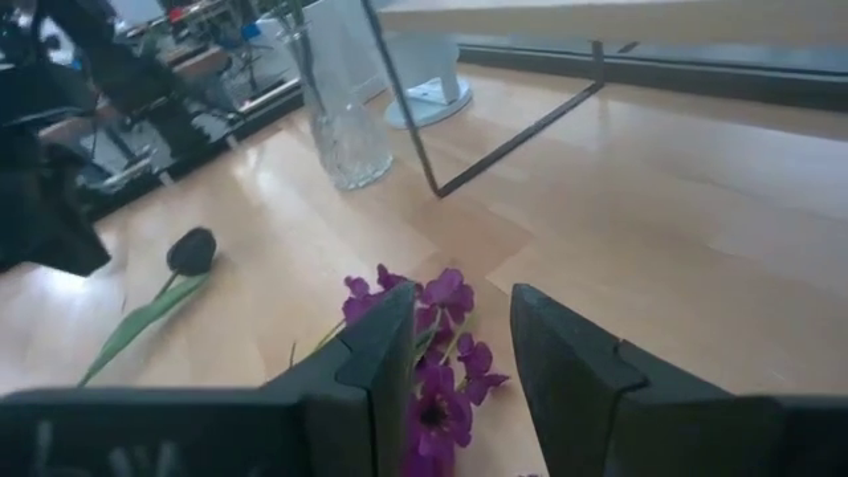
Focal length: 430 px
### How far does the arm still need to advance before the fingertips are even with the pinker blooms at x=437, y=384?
0.027 metres

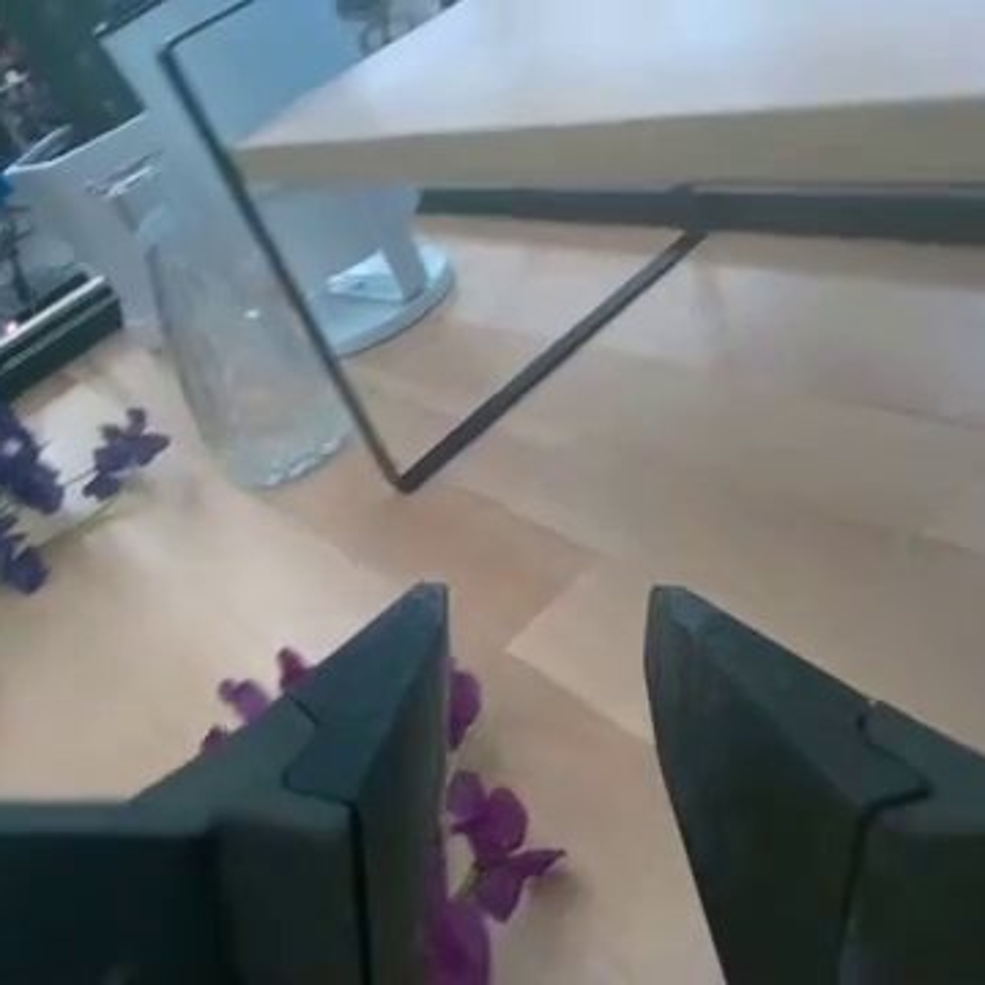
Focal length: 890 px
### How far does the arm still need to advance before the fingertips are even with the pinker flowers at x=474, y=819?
0.068 metres

